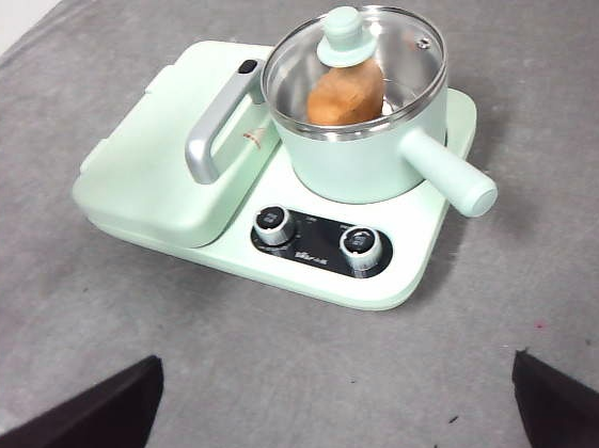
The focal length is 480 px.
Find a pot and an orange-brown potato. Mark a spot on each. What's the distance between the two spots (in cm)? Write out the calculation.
Pot: pixel (361, 160), depth ≈ 38.8 cm
Orange-brown potato: pixel (346, 94), depth ≈ 39.8 cm
Difference in the image plane ≈ 5.8 cm
Depth difference = 39.8 - 38.8 = 1.0 cm
Total distance = sqrt(difference in the image plane^2 + depth difference^2) = sqrt(5.8^2 + 1.0^2) = 5.9 cm
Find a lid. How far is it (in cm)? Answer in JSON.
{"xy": [355, 53], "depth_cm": 37.1}
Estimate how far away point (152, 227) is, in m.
0.436
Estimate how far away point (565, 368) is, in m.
0.380
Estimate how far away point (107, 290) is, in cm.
50.5
